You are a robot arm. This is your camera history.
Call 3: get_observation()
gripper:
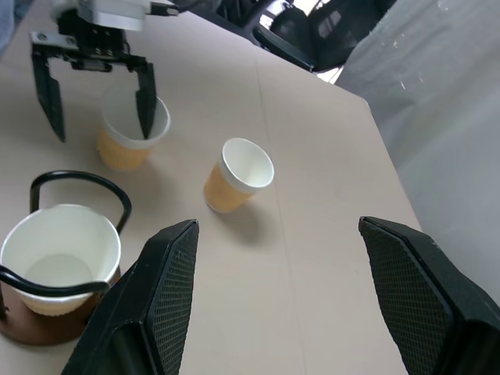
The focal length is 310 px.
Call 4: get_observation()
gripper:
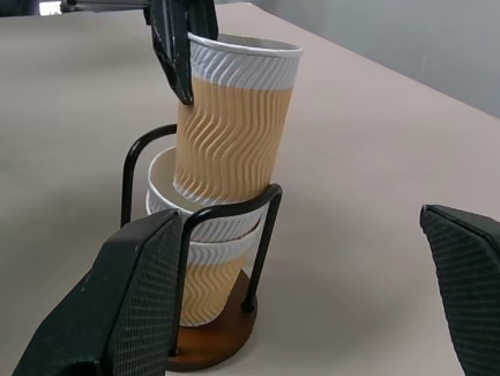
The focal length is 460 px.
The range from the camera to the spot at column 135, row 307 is 2.8 inches.
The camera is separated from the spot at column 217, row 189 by 9.5 inches.
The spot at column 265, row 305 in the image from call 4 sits 13.4 inches from the camera.
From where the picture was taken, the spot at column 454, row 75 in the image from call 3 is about 32.3 inches away.
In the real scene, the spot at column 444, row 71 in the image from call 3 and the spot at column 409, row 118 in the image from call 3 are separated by 5.8 inches, point to point.
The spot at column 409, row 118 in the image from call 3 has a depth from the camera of 35.5 inches.
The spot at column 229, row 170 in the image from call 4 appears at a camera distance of 9.2 inches.
